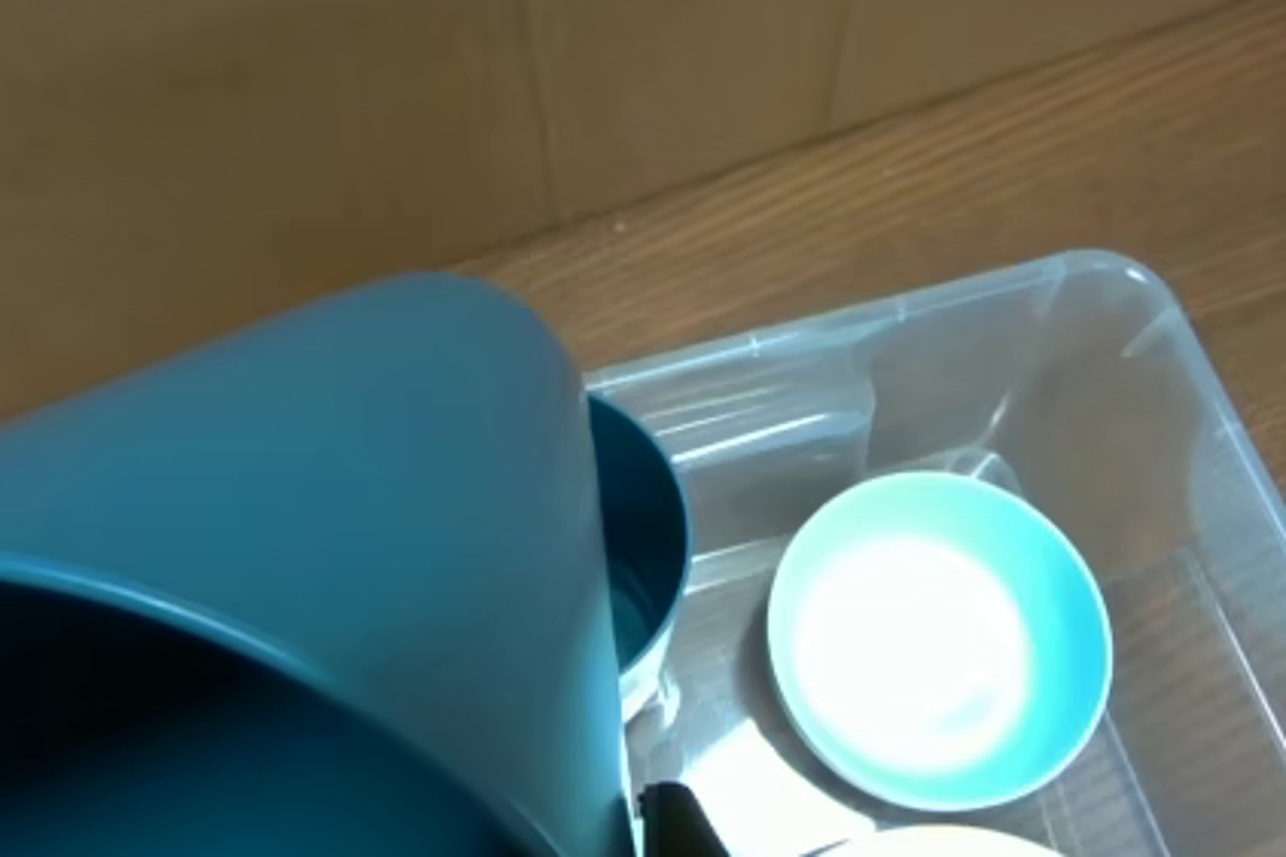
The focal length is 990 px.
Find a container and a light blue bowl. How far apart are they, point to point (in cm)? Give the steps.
Container: at (1247, 803), depth ≈ 35.9 cm
Light blue bowl: at (943, 663), depth ≈ 38.3 cm
Offset across the image ≈ 11.5 cm
Depth offset = 38.3 - 35.9 = 2.4 cm
Straight-line distance = sqrt(offset across the image^2 + depth offset^2) = sqrt(11.5^2 + 2.4^2) = 11.7 cm
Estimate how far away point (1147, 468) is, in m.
0.344
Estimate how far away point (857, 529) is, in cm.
38.1
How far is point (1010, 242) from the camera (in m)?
0.488
